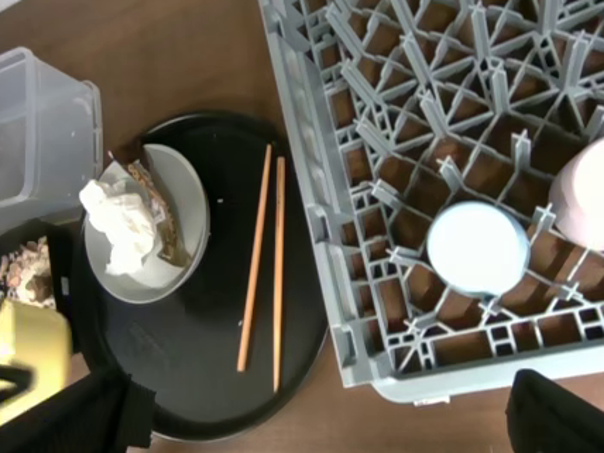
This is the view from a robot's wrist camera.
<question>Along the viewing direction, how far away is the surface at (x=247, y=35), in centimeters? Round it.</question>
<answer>54 cm</answer>
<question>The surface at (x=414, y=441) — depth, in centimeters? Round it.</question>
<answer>40 cm</answer>
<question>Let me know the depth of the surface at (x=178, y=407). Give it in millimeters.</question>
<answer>516 mm</answer>
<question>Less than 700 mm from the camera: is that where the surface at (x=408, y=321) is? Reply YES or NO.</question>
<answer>YES</answer>
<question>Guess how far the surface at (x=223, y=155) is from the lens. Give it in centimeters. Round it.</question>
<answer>53 cm</answer>
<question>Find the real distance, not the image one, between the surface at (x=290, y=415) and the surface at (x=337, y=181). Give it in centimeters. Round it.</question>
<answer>24 cm</answer>
